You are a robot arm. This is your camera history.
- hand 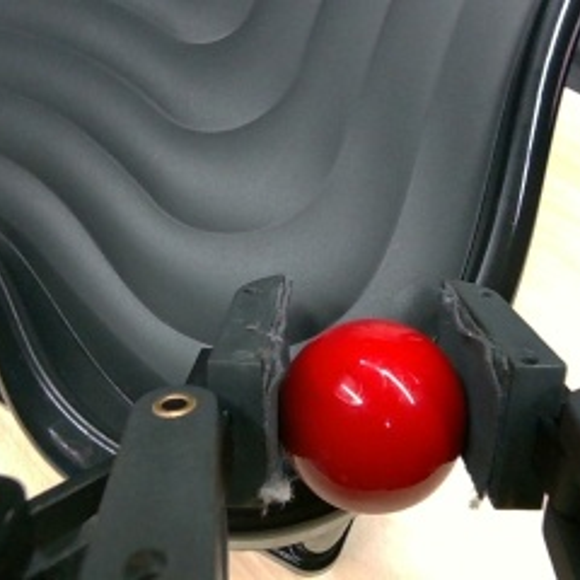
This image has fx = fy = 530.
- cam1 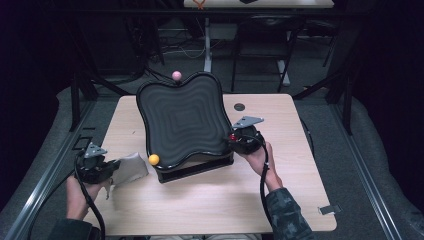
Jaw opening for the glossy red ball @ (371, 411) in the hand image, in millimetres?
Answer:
30 mm
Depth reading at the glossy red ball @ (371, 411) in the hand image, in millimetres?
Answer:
82 mm
